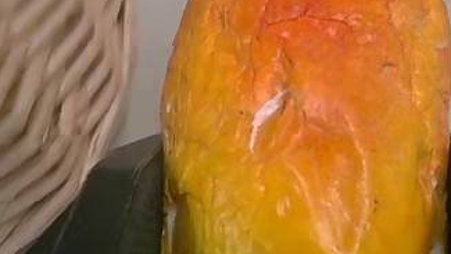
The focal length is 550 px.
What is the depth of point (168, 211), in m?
0.076
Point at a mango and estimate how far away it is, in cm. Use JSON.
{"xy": [305, 140], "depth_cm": 7.0}
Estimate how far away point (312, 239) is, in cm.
6.6
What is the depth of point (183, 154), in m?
0.075
